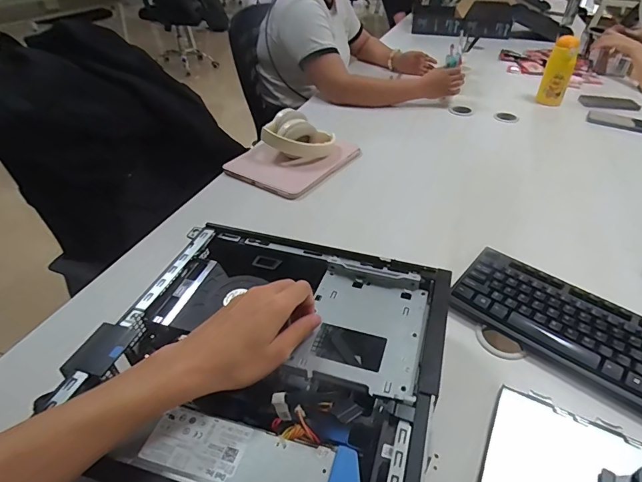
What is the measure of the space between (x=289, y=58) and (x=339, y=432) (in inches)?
43.07

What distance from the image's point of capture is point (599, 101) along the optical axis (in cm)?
117.6

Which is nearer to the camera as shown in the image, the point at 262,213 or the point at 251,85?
the point at 262,213

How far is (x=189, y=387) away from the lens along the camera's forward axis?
317mm

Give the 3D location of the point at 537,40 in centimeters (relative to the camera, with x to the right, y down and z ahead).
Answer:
(110.0, -101.8, 192.7)

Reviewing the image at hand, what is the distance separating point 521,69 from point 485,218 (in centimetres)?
103.5

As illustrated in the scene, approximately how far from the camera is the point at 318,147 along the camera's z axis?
86.1 centimetres

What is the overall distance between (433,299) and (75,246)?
2.629 ft

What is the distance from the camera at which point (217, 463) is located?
31.3 cm

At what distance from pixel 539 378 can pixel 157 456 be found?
15.47 inches

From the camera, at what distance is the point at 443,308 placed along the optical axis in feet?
1.35

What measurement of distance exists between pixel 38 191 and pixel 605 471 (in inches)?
37.51

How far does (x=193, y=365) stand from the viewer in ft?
1.05

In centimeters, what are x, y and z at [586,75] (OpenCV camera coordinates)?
(98.0, -60.8, 138.3)

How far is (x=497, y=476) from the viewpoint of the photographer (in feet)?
1.20

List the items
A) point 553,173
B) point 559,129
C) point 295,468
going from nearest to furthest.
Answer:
1. point 295,468
2. point 553,173
3. point 559,129

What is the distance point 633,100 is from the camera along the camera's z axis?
3.851ft

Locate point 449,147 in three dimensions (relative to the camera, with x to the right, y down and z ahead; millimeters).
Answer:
(314, -227, 938)

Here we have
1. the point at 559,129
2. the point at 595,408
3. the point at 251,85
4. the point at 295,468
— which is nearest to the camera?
the point at 295,468

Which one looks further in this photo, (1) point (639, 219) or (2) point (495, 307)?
(1) point (639, 219)

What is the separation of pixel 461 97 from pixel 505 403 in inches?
40.35

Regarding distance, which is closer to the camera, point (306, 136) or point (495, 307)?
point (495, 307)

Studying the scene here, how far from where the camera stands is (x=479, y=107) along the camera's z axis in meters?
1.13
